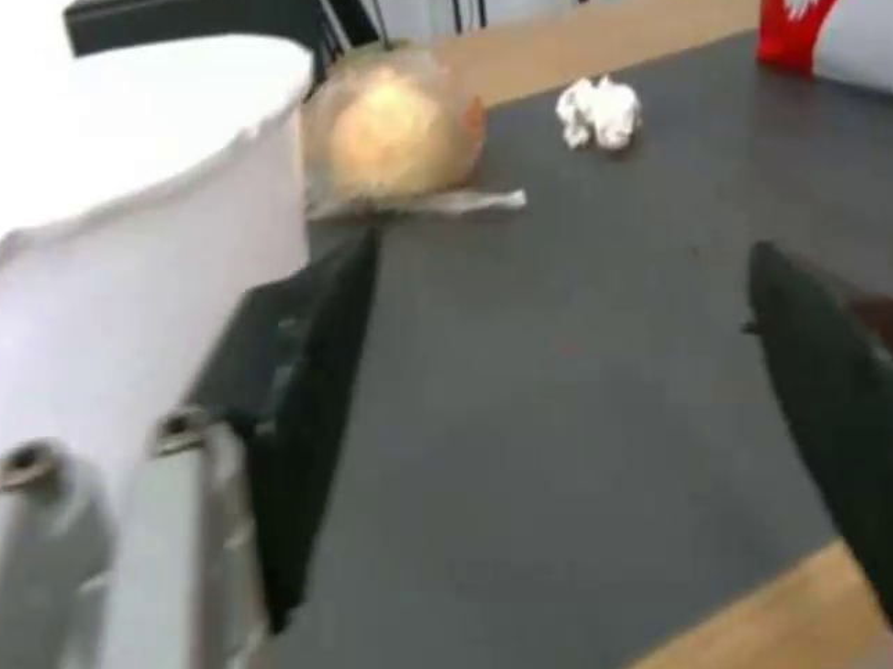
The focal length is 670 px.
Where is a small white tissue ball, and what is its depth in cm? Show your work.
Position in the image: (600, 114)
Edge pixels: (559, 119), (641, 111)
Size in pixels = sqrt((641 - 559)^2 + (119 - 111)^2) = 82 px
Physical size ≈ 5.4 cm
Distance from the camera = focal length * physical size / size in pixels = 670 * 5.4 / 82 = 44.1 cm
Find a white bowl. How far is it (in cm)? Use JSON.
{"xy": [26, 254], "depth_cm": 15.3}
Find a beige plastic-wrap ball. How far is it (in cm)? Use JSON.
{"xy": [392, 129], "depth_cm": 37.9}
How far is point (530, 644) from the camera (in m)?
0.165
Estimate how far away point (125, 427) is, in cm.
18.5
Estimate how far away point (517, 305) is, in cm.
28.9
